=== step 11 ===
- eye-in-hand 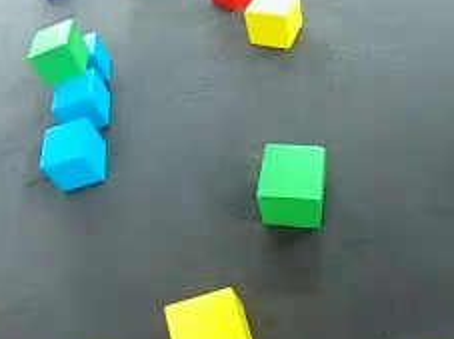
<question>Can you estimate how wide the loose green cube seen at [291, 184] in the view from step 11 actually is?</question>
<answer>It's about 3.1 cm across.</answer>
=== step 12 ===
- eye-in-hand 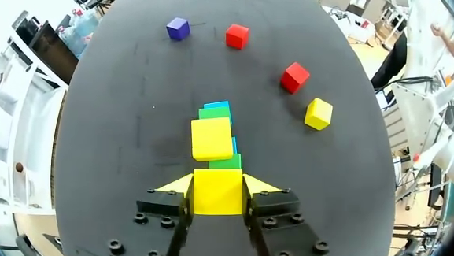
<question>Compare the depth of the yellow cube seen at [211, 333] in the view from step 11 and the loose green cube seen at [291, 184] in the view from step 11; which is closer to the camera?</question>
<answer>The yellow cube, by the look of it.</answer>
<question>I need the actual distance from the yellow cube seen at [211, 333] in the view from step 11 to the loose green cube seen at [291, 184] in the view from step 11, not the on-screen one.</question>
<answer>roughly 7.6 cm</answer>
